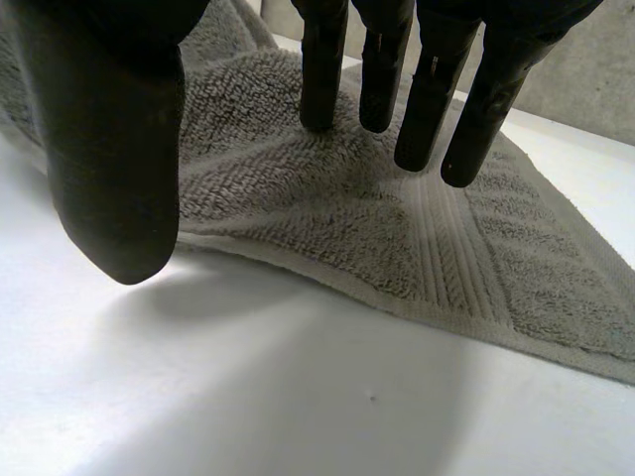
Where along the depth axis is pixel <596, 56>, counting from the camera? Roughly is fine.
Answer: Measured from the camera, pixel <596, 56> is 53 cm away.
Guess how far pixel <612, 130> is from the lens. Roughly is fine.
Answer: The range from the camera to pixel <612, 130> is 54 cm.
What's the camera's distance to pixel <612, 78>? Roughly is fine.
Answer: From the look of it, pixel <612, 78> is 52 cm from the camera.
